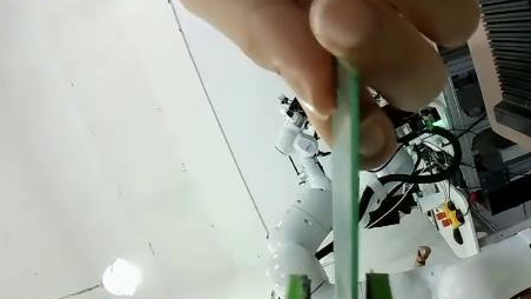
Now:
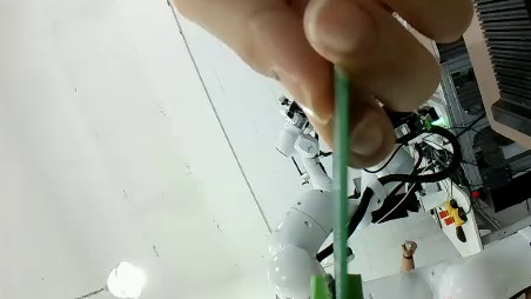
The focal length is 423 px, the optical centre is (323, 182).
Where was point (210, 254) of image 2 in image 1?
[206, 253]
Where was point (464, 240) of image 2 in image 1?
[461, 242]
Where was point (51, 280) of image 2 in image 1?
[46, 276]
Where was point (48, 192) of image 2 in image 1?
[45, 188]
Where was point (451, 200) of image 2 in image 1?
[449, 202]
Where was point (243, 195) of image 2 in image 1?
[240, 195]
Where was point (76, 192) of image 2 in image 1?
[73, 188]
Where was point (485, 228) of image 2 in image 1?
[482, 231]
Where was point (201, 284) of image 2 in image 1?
[196, 282]
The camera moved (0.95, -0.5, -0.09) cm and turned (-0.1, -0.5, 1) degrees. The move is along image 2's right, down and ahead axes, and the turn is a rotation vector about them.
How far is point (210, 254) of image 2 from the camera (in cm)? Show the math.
Match in image 1: (206, 253)
Lens distortion: small
Without the rotation = (206, 253) rotated by (0.1, 0.5, -1) degrees = (211, 254)
Disparity in x = 211 - 210 = 1 px, too small to triangulate
Depth ~ 572.0 cm
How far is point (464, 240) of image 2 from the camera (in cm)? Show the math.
Match in image 1: (461, 242)
Lens distortion: too large to triangulate
Depth ~ 215.9 cm
